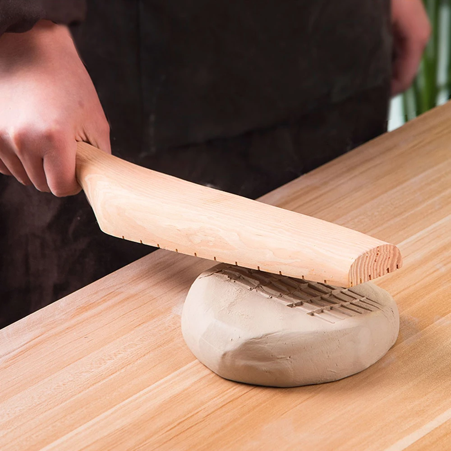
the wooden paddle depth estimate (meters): 0.658
